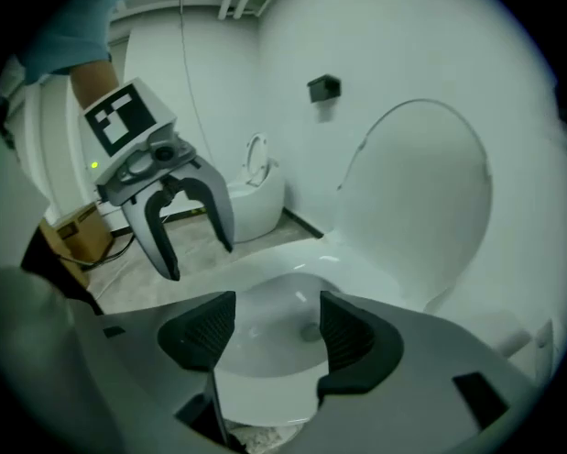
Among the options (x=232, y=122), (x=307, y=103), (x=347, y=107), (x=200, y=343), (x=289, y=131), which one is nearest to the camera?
(x=200, y=343)

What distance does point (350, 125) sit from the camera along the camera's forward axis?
613 mm

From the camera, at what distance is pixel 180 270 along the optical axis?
0.817 meters

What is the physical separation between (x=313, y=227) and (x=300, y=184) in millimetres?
380

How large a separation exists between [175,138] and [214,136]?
65.38 inches

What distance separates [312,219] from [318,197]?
0.662 feet

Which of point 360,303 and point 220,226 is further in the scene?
point 220,226

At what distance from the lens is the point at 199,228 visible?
1.271 meters

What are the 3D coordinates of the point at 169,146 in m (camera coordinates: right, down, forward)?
(-0.087, -0.062, 0.079)

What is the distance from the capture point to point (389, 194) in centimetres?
28.3

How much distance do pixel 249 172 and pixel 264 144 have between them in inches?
11.43

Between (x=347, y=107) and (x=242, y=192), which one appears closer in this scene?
(x=347, y=107)

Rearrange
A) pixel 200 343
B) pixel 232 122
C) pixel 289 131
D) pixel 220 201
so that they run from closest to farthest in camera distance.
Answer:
pixel 200 343 → pixel 220 201 → pixel 289 131 → pixel 232 122

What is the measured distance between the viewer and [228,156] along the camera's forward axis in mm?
1454

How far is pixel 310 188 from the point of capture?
1.060 meters

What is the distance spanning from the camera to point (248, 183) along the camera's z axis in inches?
45.08

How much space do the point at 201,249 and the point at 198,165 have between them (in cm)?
110.4

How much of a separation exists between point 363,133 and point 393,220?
1.837 ft

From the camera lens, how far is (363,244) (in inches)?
13.73

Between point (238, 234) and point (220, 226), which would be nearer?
point (220, 226)

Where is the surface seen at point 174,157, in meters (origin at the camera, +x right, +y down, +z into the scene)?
(-0.089, -0.057, 0.089)

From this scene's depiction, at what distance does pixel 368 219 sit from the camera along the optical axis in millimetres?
334

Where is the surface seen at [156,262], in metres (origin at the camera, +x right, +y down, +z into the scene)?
(-0.102, 0.029, 0.086)
